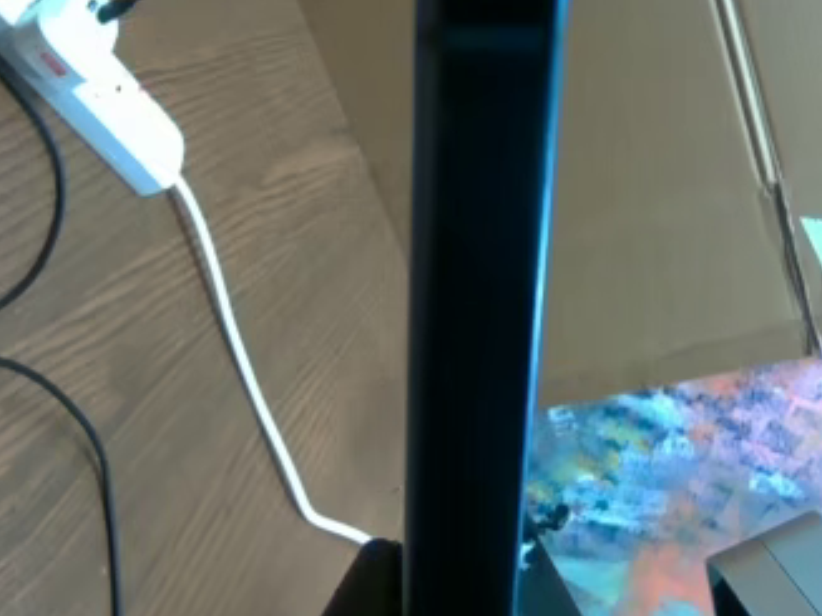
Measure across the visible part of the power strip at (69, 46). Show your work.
Actual size ≈ 5.9 cm
Endpoints: (30, 86), (96, 20)
Size in the image = √((96 - 30)² + (86 - 20)²) = 93 px
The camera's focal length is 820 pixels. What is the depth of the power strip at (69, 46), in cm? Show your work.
Distance = focal length · actual size / size in the image = 820 · 5.9 / 93 = 52.0 cm
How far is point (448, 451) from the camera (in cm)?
6.2
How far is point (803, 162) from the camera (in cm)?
90.0
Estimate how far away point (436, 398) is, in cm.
6.1
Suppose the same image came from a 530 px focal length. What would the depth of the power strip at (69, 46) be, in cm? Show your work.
Distance = focal length · actual size / size in the image = 530 · 5.9 / 93 = 33.6 cm
